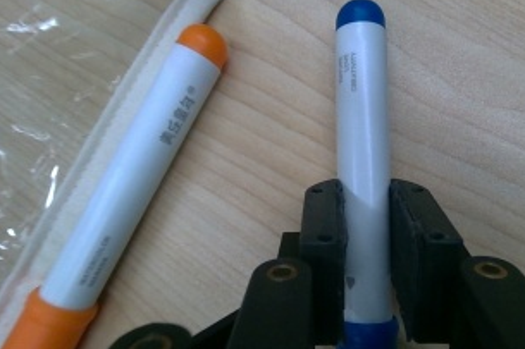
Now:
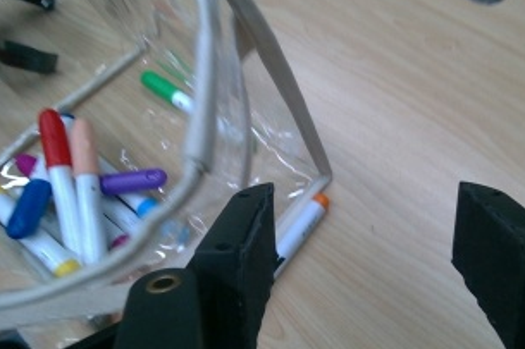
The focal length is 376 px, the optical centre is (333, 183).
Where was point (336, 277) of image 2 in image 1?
[269, 228]
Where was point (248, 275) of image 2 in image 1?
on the gripper
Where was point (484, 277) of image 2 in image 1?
on the gripper
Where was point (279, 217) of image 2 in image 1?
[116, 101]
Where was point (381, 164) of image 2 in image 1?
out of view
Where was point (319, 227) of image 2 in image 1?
[215, 113]
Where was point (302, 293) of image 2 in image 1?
[193, 274]
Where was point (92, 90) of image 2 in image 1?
out of view
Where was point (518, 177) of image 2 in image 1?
out of view
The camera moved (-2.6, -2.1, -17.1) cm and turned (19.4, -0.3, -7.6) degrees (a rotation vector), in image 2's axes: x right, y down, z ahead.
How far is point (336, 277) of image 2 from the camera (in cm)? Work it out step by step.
Match in image 1: (269, 228)
Lens distortion: small
Corrected for the turn = (269, 228) rotated by (-19.4, 0.3, 7.6) degrees = (250, 357)
Parallax in x = 250 - 336 = -86 px
Pixels from centre = 250 - 333 = -83 px
Depth = (focal length * move right - pixels from centre * move ahead) / parallax = (376 * (-2.6) - (-83) * (-17.1)) / (-86) = (-977.6 - 1419.3) / (-86) = -2396.9 / (-86) = 27.9 cm
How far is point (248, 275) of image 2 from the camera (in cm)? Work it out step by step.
Match in image 1: it moves with the camera, so can't triangulate
Depth: about 7.5 cm
